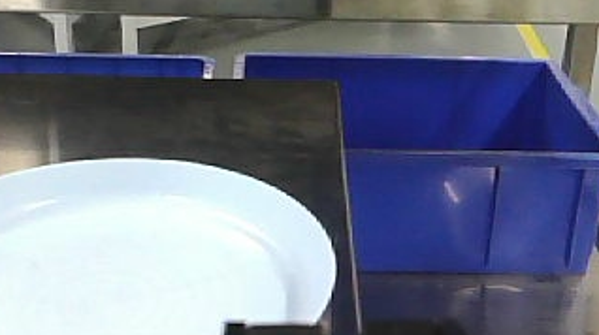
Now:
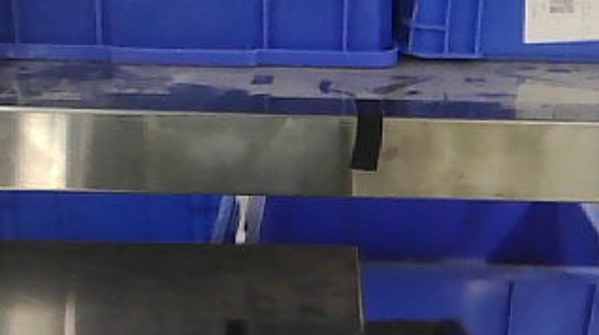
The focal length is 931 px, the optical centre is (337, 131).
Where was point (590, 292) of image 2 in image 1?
[578, 179]
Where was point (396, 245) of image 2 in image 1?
[378, 141]
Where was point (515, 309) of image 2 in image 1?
[500, 197]
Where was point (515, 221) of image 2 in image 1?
[502, 115]
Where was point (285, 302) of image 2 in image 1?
[258, 124]
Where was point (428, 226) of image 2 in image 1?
[411, 121]
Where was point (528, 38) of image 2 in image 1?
out of view
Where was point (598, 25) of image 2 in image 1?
out of view
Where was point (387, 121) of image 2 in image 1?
out of view
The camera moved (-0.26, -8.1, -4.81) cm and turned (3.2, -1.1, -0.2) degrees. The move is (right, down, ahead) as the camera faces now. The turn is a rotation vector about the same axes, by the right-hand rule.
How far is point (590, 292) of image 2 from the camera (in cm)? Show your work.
Same point in image 1: (578, 179)
Lens distortion: small
Corrected for the turn = (578, 179) rotated by (-3.2, 1.1, 0.2) degrees = (598, 233)
Parallax in y = 233 − 292 = -59 px
Pixels from centre = 233 − 131 = 102 px
Depth = (focal length × move down − pixels from centre × move ahead) / parallax = (931 × (-8.1) − 102 × (-4.81)) / (-59) = (-7541.1 − (-490.62)) / (-59) = -7050.48 / (-59) = 119.5 cm
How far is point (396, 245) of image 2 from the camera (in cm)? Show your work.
Same point in image 1: (378, 141)
Lens distortion: small
Corrected for the turn = (378, 141) rotated by (-3.2, 1.1, 0.2) degrees = (396, 193)
Parallax in y = 193 − 245 = -52 px
Pixels from centre = 193 − 131 = 62 px
Depth = (focal length × move down − pixels from centre × move ahead) / parallax = (931 × (-8.1) − 62 × (-4.81)) / (-52) = (-7541.1 − (-298.22)) / (-52) = -7242.88 / (-52) = 139.3 cm
